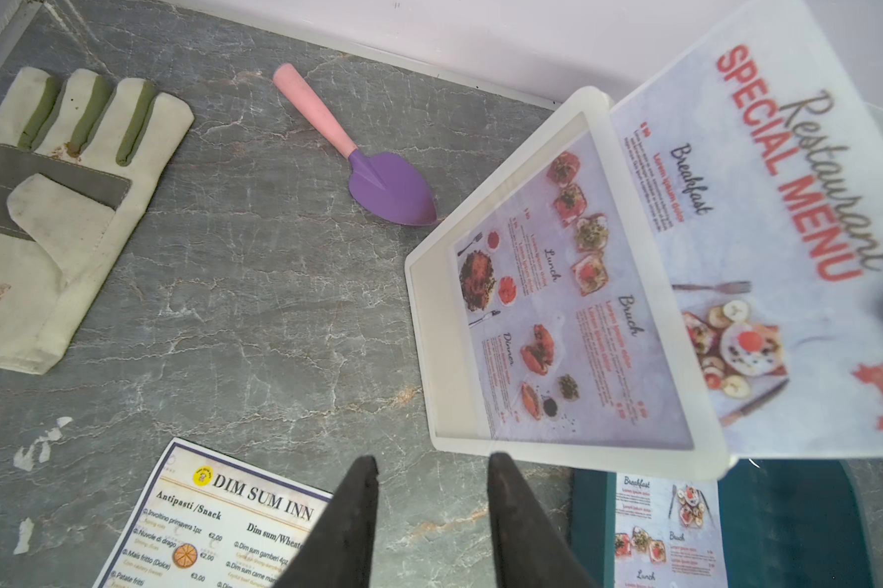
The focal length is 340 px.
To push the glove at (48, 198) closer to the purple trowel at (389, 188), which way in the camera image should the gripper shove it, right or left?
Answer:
right
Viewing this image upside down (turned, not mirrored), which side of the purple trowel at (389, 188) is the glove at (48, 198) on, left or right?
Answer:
right
